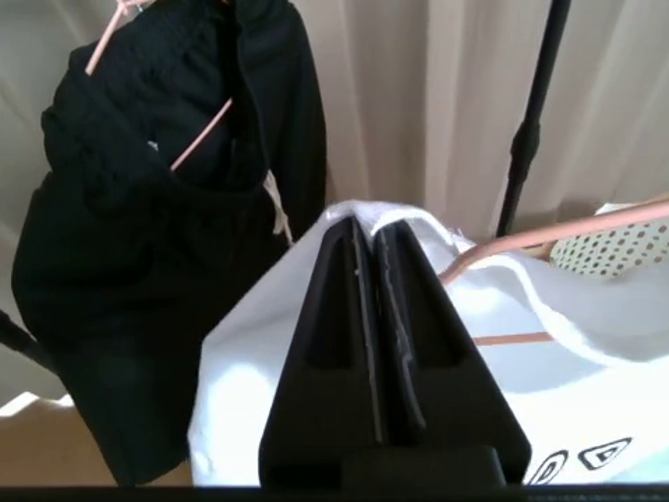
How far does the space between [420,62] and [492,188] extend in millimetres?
486

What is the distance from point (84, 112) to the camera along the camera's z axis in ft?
1.156

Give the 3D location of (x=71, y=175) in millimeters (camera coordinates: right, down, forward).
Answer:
(-202, -58, 347)

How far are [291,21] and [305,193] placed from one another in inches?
9.64

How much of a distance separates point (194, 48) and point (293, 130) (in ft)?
0.680

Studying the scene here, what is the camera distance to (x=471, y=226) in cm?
130.8

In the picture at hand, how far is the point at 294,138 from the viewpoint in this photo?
65.6 cm

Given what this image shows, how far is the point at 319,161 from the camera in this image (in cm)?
75.6

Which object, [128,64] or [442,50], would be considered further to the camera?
[442,50]

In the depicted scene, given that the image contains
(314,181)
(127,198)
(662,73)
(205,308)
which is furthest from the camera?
(662,73)

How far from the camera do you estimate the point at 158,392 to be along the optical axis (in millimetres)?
471

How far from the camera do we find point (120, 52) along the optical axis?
39.3cm

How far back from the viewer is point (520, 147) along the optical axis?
64.3 centimetres

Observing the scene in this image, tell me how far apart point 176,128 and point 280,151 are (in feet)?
0.679

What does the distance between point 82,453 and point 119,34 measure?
1293 mm

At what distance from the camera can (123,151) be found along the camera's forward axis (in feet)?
1.192

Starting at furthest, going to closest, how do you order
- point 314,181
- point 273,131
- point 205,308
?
point 314,181
point 273,131
point 205,308

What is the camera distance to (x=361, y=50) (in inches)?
31.50

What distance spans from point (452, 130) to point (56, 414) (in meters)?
1.400

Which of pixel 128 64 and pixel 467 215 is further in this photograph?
pixel 467 215

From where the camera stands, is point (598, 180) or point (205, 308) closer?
point (205, 308)

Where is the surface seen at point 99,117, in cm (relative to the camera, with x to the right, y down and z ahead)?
(-18.6, -10.5, 35.8)

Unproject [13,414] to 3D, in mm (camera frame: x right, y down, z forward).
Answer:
(-995, 508, 1394)
